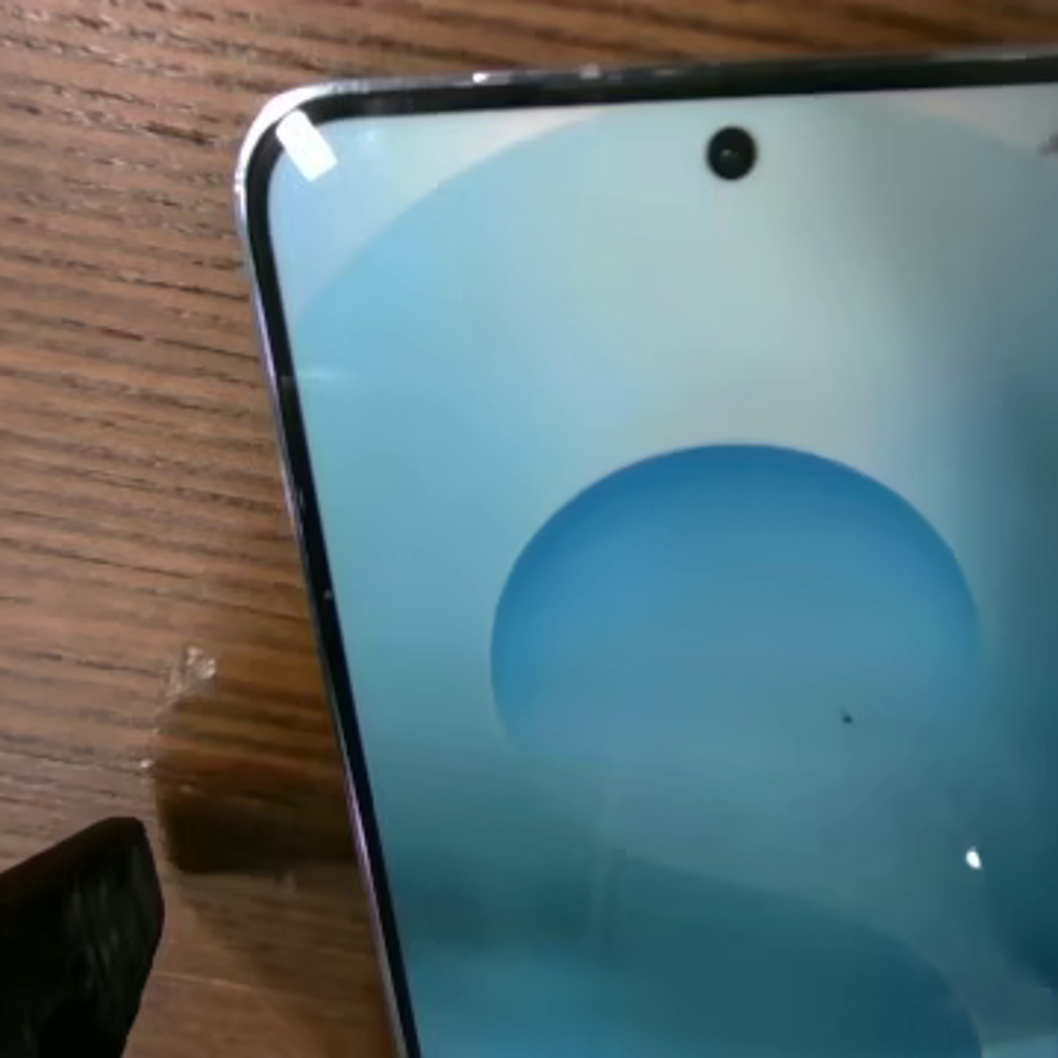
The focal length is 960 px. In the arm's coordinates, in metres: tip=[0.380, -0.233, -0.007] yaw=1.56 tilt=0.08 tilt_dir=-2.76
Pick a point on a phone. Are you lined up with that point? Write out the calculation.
Phone: pixel (747, 336)
Spot straight below the gripper: (618, 868)
Gap right in the image ≈ 0.009 m
Gap up in the image ≈ 0.054 m
Image right, in the arm's axes = (cos(yaw), sin(yaw)) = (cos(1.56), sin(1.56)) = (0.011, 1.000)
Image up, in the arm's axes = (-sin(yaw), cos(yaw)) = (-1.000, 0.011)
Move = gap right * image right + gap up * image up = 0.009 * (0.011, 1.000) + 0.054 * (-1.000, 0.011) = (-0.054, 0.010) m
Target = tip + move = (0.380, -0.233) + (-0.054, 0.010) = (0.326, -0.223) m
Distance to move = sqrt((-0.054)^2 + 0.010^2) = 0.055 m
Lined up (within 0.02 m)? 0.055 >= 0.02, so no
